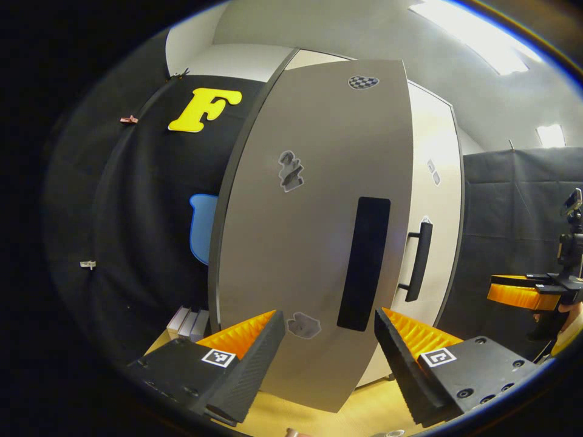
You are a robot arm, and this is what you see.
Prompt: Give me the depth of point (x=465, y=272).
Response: The camera is 867 millimetres from point (x=465, y=272).

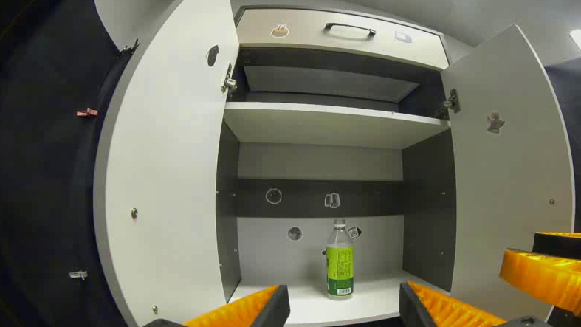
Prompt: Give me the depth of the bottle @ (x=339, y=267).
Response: The camera is 456 millimetres from the bottle @ (x=339, y=267).

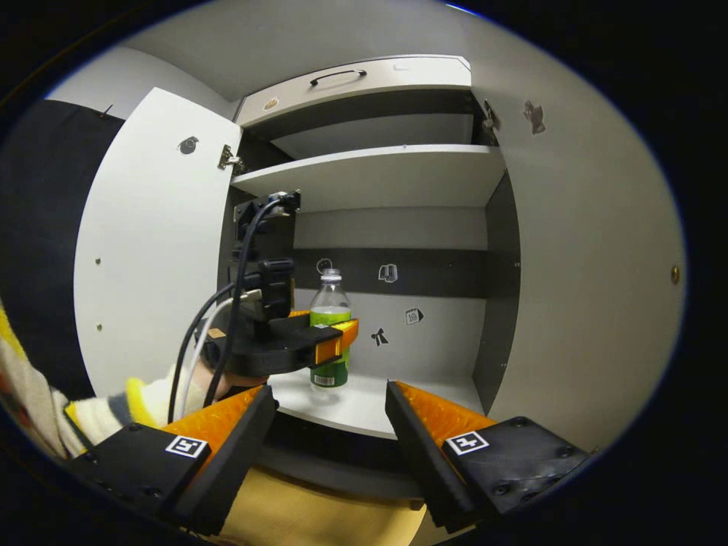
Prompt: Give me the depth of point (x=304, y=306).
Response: The camera is 569 millimetres from point (x=304, y=306).

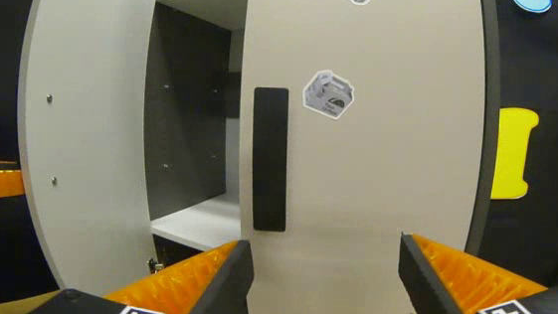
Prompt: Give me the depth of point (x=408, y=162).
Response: The camera is 297 millimetres from point (x=408, y=162).

